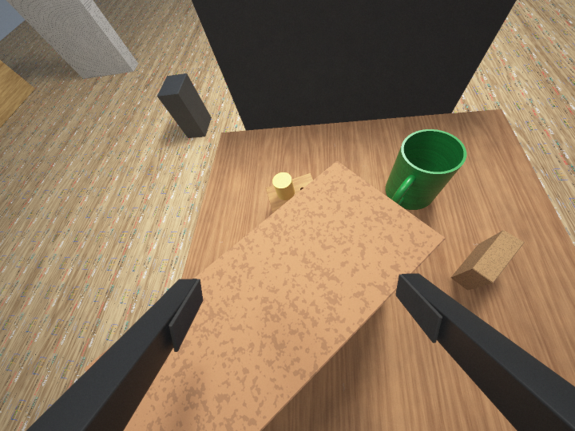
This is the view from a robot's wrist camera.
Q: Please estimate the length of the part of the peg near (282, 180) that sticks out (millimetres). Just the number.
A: 32
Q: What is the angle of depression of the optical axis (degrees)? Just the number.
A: 62
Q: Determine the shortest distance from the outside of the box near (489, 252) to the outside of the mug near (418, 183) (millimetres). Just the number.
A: 80
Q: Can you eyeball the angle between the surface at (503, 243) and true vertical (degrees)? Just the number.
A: 90
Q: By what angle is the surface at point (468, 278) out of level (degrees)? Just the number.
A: 90
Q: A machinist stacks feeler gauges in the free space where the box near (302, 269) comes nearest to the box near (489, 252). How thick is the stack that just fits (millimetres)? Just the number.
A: 77
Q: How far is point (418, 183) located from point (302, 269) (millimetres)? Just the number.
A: 217
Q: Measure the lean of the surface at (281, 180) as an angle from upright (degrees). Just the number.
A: 90
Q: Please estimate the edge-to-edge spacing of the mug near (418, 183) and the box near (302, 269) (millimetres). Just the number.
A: 64
